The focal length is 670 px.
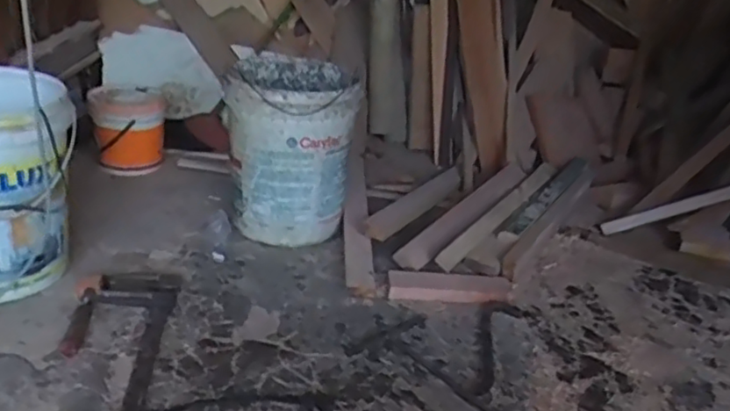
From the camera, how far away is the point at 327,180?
58.57 inches

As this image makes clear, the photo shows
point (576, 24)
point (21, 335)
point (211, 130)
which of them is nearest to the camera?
point (21, 335)

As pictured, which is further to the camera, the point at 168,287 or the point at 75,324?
the point at 168,287

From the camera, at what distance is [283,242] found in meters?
1.513

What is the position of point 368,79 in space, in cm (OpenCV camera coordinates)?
(1.2, -39.8, 212.1)

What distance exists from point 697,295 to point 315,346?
0.966 metres

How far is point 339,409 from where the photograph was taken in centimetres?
106.2

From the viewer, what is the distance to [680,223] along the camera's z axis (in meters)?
1.795

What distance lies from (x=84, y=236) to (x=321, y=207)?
541 mm

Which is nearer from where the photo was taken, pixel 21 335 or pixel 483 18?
pixel 21 335

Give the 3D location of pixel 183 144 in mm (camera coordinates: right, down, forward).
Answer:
(-525, -177, 1946)

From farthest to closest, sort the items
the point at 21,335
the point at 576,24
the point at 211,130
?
the point at 576,24 > the point at 211,130 > the point at 21,335

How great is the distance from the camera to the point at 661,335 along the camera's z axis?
1.394 meters

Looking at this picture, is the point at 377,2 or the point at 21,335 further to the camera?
the point at 377,2

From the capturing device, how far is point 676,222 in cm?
179.7

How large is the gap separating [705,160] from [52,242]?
65.06 inches

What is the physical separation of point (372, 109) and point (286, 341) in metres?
1.105

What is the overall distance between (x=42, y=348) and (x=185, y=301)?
262 mm

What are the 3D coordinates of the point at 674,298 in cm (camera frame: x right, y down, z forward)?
(72.4, 21.7, 157.1)

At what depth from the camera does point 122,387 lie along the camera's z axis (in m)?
1.062

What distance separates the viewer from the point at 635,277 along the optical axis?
1.608 m

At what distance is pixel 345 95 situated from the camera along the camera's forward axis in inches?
54.68

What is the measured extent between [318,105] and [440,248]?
0.424 metres
